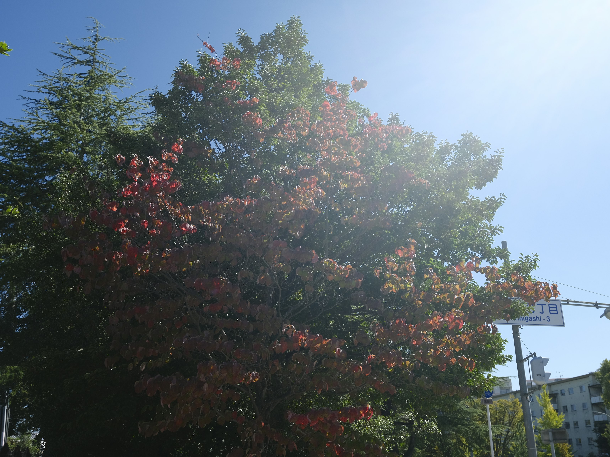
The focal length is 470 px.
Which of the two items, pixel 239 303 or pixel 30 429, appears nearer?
pixel 239 303

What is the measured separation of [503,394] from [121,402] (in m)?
81.4

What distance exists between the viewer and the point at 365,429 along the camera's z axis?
12.9 m

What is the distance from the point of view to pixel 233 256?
7.51 m

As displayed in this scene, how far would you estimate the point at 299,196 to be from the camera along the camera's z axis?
7838mm

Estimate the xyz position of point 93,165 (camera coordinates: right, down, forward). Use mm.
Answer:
(-7450, -2225, 16763)

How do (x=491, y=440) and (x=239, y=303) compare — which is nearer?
(x=239, y=303)

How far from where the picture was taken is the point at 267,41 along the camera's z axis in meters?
12.5

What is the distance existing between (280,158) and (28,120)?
13.8m

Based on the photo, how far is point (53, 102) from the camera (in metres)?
20.0

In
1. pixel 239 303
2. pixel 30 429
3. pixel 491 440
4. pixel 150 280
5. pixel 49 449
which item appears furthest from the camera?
pixel 491 440

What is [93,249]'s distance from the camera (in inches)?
278

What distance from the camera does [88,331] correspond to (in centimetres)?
1112

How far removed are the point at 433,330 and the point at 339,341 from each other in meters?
2.47

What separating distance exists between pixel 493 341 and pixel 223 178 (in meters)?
7.14

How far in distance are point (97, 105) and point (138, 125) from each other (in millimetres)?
1861

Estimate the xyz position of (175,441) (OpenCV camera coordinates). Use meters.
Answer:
(-2.62, 4.31, 9.63)

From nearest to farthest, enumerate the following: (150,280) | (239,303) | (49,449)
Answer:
(239,303)
(150,280)
(49,449)

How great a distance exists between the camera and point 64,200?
12153 millimetres

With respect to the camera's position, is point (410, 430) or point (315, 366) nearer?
point (315, 366)

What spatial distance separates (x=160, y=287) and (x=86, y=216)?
3.63 metres

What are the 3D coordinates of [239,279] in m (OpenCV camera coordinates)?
(-1.12, 0.87, 8.12)

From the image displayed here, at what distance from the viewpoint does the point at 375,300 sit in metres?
7.87
